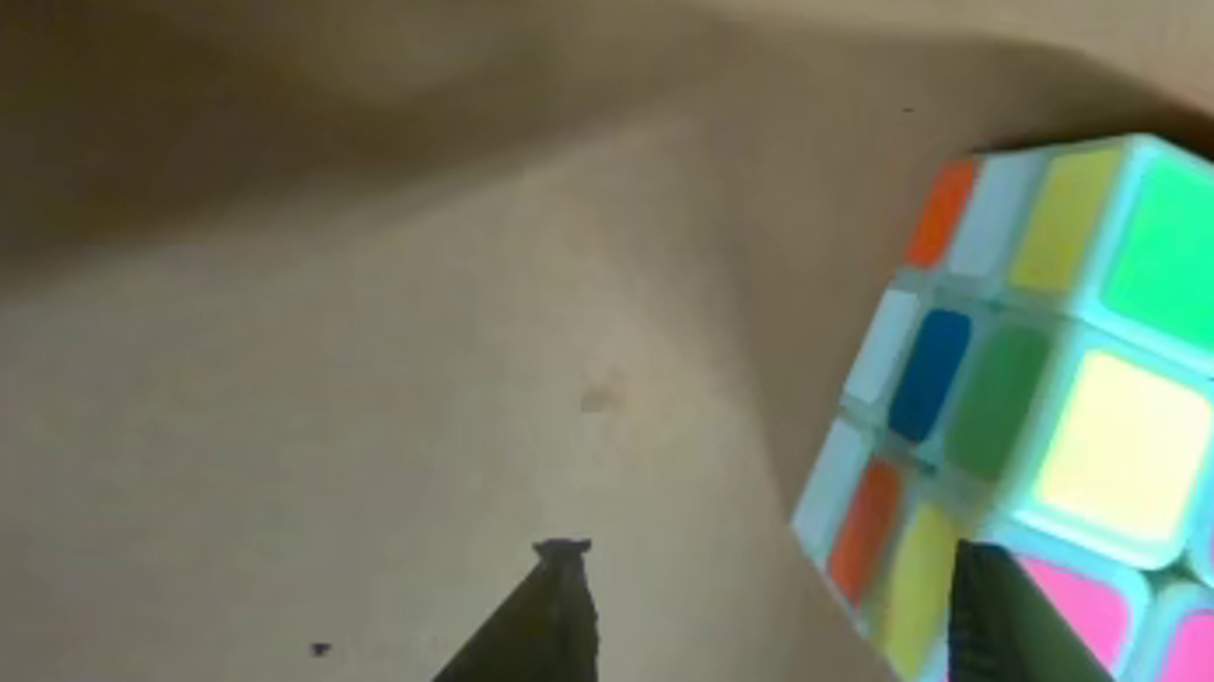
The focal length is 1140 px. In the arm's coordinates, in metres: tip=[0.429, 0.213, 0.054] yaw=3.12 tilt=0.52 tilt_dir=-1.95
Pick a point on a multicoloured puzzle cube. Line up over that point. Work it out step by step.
Multicoloured puzzle cube: pixel (1212, 400)
Where the gripper would land: (653, 480)
Offset right in the image: about 0.046 m
Offset up in the image: about 0.017 m
Image right, in the arm's axes = (cos(yaw), sin(yaw)) = (cos(3.12), sin(3.12)) = (-1.000, 0.022)
Image up, in the arm's axes = (-sin(yaw), cos(yaw)) = (-0.022, -1.000)
Move = offset right * image right + offset up * image up = 0.046 * (-1.000, 0.022) + 0.017 * (-0.022, -1.000) = (-0.046, -0.016) m
New position = tip + move = (0.429, 0.213) + (-0.046, -0.016) = (0.383, 0.197) m
Length of the move = sqrt((-0.046)^2 + (-0.016)^2) = 0.049 m
Lined up before moving (within 0.02 m)? 0.049 >= 0.02, so no
